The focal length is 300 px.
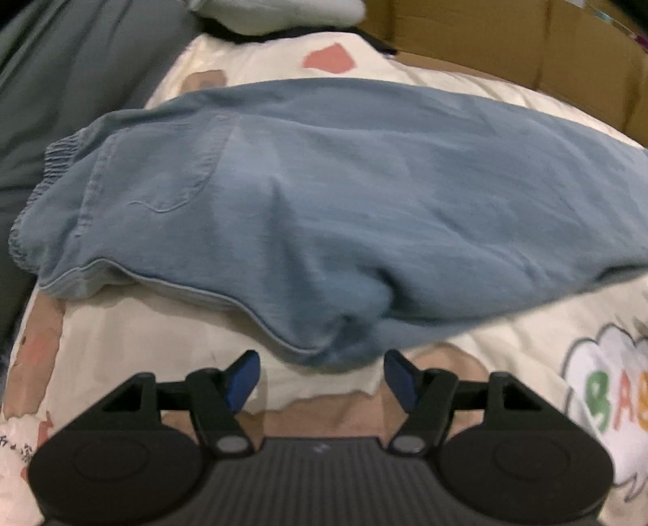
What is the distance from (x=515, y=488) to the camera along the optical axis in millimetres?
36

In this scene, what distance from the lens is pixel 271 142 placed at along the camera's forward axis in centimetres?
26.1

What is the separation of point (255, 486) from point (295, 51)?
0.45 metres

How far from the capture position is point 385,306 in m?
0.18

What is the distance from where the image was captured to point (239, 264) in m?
0.18

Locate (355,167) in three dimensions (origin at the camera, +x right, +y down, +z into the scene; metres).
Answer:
(0.032, -0.096, 0.245)

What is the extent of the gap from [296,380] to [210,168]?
18.4 centimetres

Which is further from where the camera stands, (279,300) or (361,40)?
(361,40)

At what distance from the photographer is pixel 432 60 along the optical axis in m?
0.43

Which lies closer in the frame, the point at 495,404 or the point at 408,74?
the point at 495,404

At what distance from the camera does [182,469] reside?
0.152ft

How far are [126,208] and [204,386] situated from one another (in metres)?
0.21

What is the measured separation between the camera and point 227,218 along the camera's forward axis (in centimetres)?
19.6

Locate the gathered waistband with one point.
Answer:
(36,194)

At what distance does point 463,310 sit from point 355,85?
277 millimetres

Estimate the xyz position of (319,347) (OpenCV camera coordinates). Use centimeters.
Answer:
(0.0, 3.8, 16.4)

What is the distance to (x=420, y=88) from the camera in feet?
0.97

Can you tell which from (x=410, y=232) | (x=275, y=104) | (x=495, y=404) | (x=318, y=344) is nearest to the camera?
(x=495, y=404)
